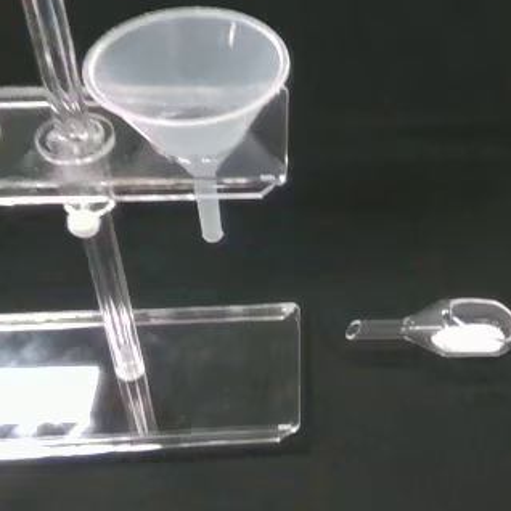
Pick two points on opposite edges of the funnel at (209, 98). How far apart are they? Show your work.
True span ≈ 7.5 cm
Edge pixels: (153, 144), (281, 42)
Span in the image = √((281 − 153)² + (144 − 42)²) = 164 px
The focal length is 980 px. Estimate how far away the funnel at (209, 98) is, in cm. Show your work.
Distance from the camera = focal length × true span ÷ span in the image = 980 × 7.5 ÷ 164 = 44.8 cm
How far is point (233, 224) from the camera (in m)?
0.679
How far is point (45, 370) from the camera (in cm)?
58.0
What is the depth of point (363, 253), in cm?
66.2
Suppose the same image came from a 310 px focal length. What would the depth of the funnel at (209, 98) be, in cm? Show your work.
Distance from the camera = focal length × true span ÷ span in the image = 310 × 7.5 ÷ 164 = 14.2 cm
